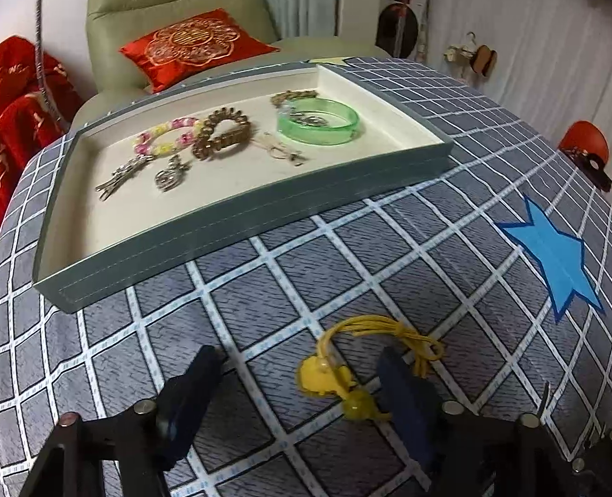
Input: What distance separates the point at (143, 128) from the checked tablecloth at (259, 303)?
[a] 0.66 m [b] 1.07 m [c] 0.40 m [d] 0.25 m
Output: d
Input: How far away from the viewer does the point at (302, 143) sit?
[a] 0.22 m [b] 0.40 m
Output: a
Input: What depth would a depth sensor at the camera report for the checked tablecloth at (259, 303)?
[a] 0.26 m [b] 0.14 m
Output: b
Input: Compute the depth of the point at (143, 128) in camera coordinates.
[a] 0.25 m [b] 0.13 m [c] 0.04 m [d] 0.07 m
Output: a
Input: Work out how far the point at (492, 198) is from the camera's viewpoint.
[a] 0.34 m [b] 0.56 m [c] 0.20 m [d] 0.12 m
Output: c
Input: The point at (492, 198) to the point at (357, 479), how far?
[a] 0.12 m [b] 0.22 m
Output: b
